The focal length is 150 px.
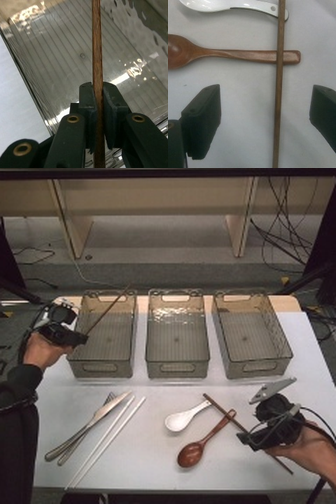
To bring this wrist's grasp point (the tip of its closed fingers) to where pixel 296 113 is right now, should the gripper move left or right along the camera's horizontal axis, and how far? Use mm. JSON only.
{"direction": "right", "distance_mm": 38}

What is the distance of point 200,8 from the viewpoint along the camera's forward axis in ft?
0.581

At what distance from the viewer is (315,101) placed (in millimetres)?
94

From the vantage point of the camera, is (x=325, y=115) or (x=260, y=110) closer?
(x=325, y=115)

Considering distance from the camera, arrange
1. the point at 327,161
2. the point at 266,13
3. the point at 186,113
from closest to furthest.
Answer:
the point at 186,113 < the point at 327,161 < the point at 266,13

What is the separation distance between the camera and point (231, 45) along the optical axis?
0.591 ft

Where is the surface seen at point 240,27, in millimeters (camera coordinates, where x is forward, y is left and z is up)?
(185, 14, 68)

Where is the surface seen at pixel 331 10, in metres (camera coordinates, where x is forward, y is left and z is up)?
(0.184, -0.097, 0.090)

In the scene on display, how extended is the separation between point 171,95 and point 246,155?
105 millimetres

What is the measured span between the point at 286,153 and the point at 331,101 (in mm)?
97

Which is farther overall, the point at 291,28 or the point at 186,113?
the point at 291,28

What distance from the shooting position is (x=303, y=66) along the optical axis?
171 mm

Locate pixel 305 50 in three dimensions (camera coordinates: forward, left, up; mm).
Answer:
(175, -62, 38)

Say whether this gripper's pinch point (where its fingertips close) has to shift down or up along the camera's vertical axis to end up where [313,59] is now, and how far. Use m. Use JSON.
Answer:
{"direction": "up", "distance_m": 0.034}

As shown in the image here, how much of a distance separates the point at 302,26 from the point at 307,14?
0.057 ft

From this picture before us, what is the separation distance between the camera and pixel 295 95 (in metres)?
0.165

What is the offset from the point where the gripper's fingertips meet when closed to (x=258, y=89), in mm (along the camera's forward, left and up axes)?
(55, 2, 1)

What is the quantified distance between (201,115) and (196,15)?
164 mm

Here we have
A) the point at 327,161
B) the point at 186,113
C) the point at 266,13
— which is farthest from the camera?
the point at 266,13

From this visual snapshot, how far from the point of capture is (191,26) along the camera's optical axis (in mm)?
188

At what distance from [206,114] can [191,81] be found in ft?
0.359

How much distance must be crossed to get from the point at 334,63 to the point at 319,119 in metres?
0.106

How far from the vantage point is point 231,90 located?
6.64 inches

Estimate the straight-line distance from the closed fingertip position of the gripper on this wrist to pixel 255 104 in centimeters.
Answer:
5.4

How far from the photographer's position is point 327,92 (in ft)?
0.283

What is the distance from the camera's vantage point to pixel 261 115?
0.161m

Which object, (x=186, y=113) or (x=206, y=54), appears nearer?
(x=186, y=113)
